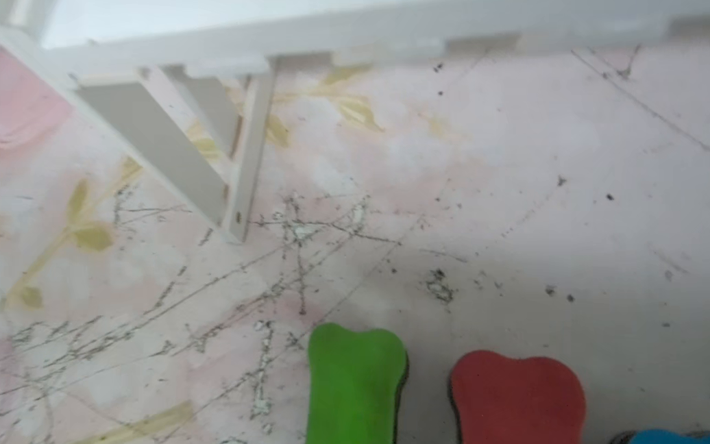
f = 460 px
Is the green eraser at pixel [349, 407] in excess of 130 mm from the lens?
yes
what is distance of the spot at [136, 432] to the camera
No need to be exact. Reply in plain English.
That's 200 mm.
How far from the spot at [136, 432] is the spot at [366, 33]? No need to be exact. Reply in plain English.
About 199 mm.
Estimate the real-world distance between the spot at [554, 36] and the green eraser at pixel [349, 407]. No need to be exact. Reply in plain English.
roughly 133 mm
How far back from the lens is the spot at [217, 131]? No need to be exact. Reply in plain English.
The depth is 200 mm.
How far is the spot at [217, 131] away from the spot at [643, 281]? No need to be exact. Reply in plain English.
172 mm or so.
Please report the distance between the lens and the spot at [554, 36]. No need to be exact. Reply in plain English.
I'd say 84 mm.
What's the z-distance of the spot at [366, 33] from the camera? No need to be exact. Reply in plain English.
The depth is 84 mm.
